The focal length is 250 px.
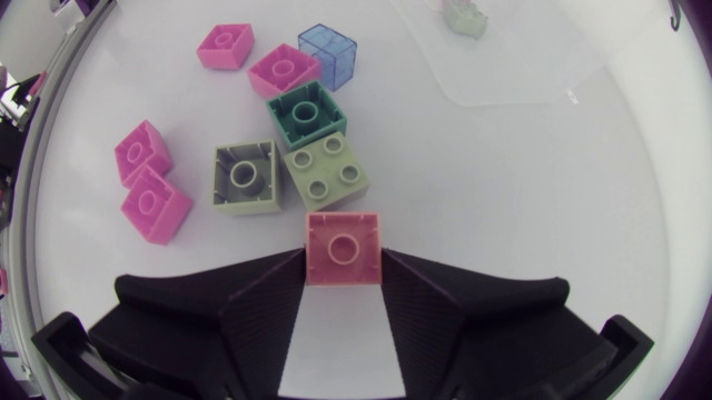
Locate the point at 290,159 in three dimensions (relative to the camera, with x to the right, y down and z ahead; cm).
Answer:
(-2.6, -1.3, 11.8)

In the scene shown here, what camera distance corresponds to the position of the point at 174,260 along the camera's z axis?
0.377 feet

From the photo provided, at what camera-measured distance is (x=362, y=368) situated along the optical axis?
0.10m

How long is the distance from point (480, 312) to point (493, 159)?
0.13m

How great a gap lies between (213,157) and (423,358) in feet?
0.47

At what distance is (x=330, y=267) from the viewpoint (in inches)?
5.12

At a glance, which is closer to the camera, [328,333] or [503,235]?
[328,333]

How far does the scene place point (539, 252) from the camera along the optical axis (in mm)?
129

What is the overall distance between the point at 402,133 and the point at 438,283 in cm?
10.2

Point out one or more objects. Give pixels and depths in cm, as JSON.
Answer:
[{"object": "gripped brick", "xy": [343, 247], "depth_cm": 13.3}, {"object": "loose bricks", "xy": [325, 171], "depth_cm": 11.6}]

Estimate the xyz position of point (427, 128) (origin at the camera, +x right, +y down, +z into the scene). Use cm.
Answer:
(5.1, -3.7, 15.0)

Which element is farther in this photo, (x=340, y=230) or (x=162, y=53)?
(x=162, y=53)

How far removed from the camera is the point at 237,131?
0.463ft

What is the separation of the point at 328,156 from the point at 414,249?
2.56 inches

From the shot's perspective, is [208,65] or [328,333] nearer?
[328,333]

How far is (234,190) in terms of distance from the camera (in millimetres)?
116

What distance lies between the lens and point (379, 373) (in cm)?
10.5

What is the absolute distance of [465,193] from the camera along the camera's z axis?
0.453ft
